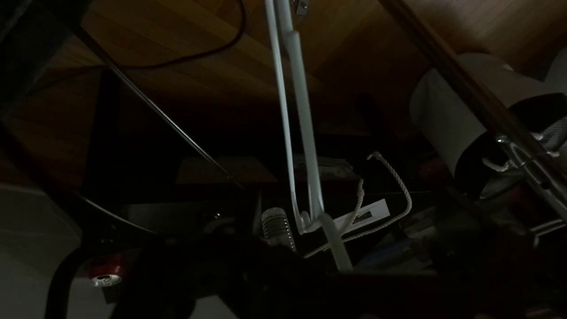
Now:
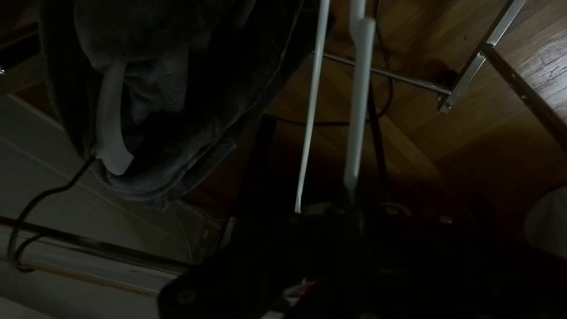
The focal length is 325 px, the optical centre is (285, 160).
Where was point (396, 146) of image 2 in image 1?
[269, 67]
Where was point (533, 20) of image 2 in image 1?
out of view
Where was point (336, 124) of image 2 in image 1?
[194, 58]
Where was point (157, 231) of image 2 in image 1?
[31, 237]
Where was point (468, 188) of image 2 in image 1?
[352, 91]
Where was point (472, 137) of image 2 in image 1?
[342, 37]
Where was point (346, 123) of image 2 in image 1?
[205, 53]
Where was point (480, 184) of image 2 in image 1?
[362, 84]
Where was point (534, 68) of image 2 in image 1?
out of view
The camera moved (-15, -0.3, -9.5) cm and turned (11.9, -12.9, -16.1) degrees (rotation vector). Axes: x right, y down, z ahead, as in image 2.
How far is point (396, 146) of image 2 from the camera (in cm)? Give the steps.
Match in image 1: (269, 67)
Lens distortion: small
With the camera's turn undone = (269, 67) rotated by (-11.9, 12.9, 16.1) degrees = (358, 145)
Parallax in x = 358 - 396 = -38 px
Pixels from centre = 358 - 285 = 73 px
Depth = (focal length × move right - pixels from centre × move ahead) / parallax = (325 × (-15) - 73 × (-9.5)) / (-38) = (-4875 - (-693.5)) / (-38) = -4181.5 / (-38) = 110.0 cm
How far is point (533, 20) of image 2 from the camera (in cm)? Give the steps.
Match in image 1: out of view, so can't triangulate
Depth ≈ 83.9 cm
